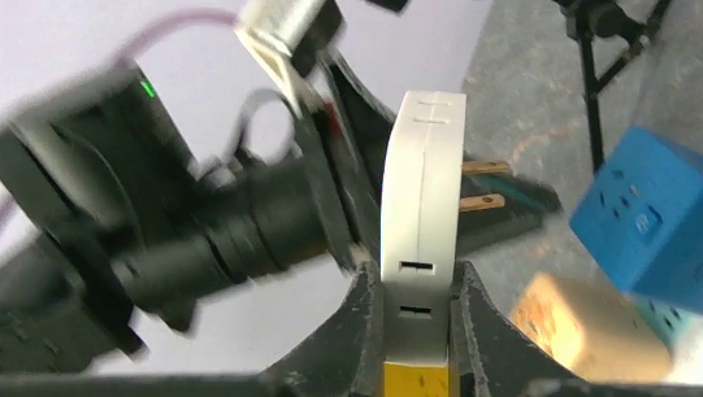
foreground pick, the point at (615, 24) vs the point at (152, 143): The point at (152, 143)
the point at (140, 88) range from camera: 25.3 cm
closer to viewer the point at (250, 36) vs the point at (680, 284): The point at (680, 284)
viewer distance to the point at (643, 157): 23.0 cm
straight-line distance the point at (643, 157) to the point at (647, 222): 3.2 cm
